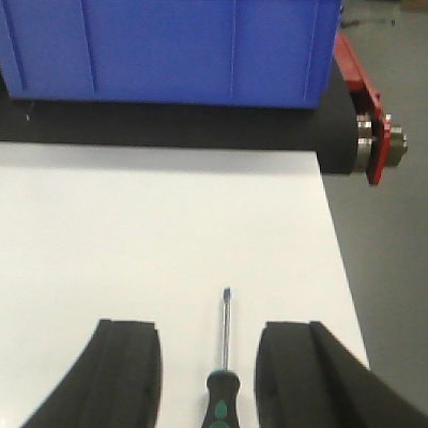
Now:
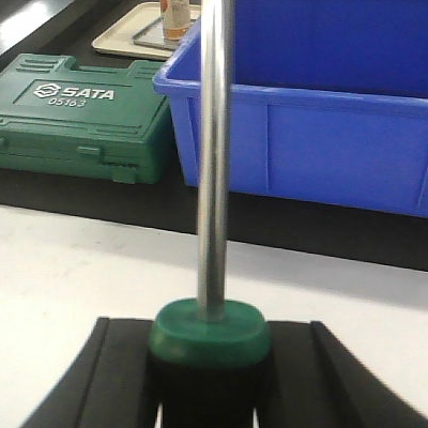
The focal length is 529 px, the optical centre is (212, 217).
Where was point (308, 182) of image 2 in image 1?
[132, 79]
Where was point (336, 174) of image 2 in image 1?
[156, 67]
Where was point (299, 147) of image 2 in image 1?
[117, 39]
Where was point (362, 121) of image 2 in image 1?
[170, 3]
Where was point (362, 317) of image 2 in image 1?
[189, 186]
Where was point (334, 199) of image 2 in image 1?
[158, 96]
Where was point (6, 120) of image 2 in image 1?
out of view
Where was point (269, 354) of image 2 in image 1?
on the gripper
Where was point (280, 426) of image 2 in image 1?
on the gripper
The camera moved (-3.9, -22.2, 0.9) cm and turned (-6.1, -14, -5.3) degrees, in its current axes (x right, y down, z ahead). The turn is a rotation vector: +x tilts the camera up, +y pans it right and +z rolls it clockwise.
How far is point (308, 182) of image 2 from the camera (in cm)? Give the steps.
Match in image 1: (132, 79)
Lens distortion: small
Corrected for the turn = (132, 79) rotated by (6.1, 14, 5.3) degrees = (278, 16)
Shift in y = 16 - 182 = -166 px
Pixels from centre = 16 - 217 = -201 px
Depth = (focal length * move down - pixels from centre * move ahead) / shift = (529 * (-22.2) - (-201) * 0.9) / (-166) = (-11743.8 - (-180.9)) / (-166) = -11562.9 / (-166) = 69.7 cm
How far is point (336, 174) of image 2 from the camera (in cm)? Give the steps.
Match in image 1: (156, 67)
Lens distortion: small
Corrected for the turn = (156, 67) rotated by (6.1, 14, 5.3) degrees = (304, 4)
Shift in y = 4 - 174 = -170 px
Pixels from centre = 4 - 217 = -213 px
Depth = (focal length * move down - pixels from centre * move ahead) / shift = (529 * (-22.2) - (-213) * 0.9) / (-170) = (-11743.8 - (-191.7)) / (-170) = -11552.1 / (-170) = 68.0 cm
